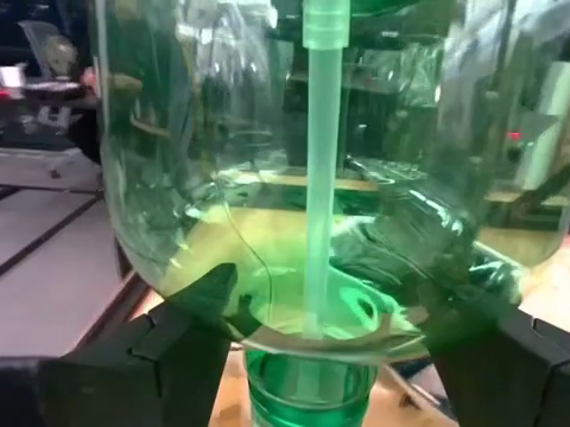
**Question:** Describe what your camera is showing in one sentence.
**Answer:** A transparent green container with a pale tube running down its middle is close up between two black gripper fingers, with a table and a blurry indoor room behind it.

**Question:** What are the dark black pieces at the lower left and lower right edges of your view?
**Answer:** Your gripper's fingers

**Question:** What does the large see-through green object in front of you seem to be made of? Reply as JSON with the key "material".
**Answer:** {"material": "clear plastic"}

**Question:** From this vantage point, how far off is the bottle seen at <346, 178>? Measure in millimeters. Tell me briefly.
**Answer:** From the viewpoint of this photo, the bottle seen at <346, 178> is 66 mm away.

